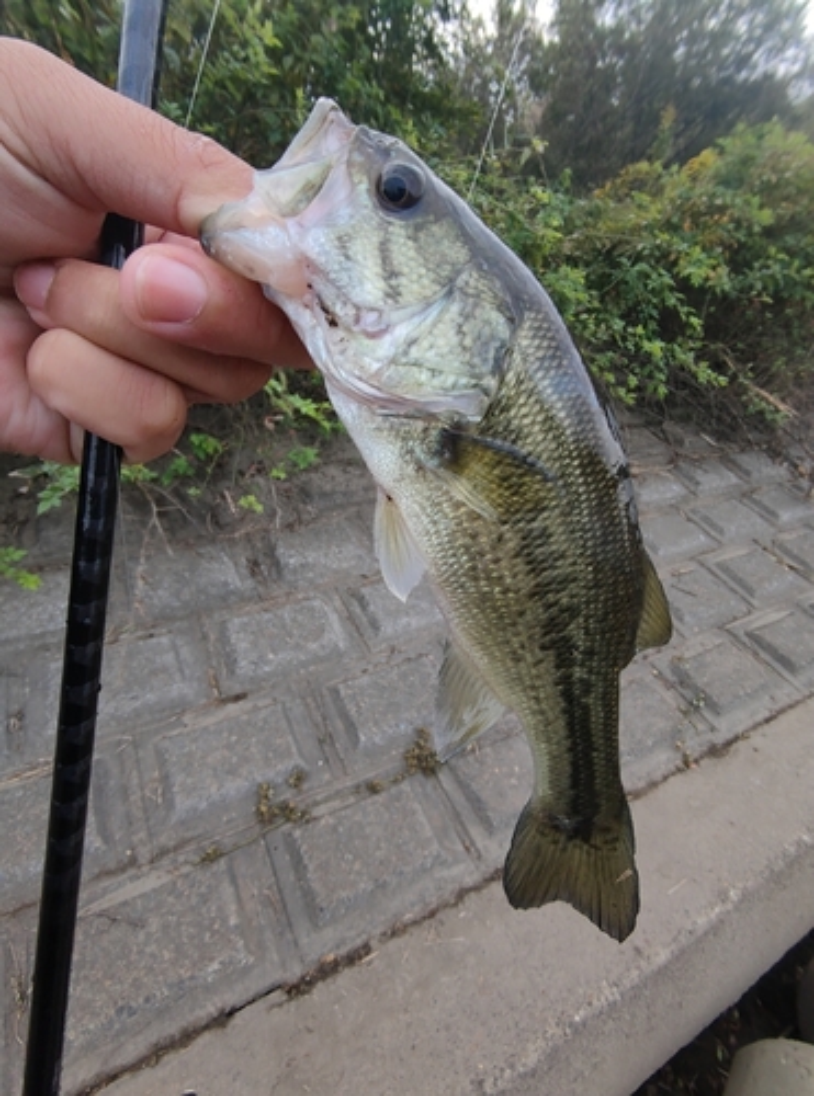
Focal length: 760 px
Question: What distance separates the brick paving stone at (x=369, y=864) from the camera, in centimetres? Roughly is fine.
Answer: Its depth is about 111 cm.

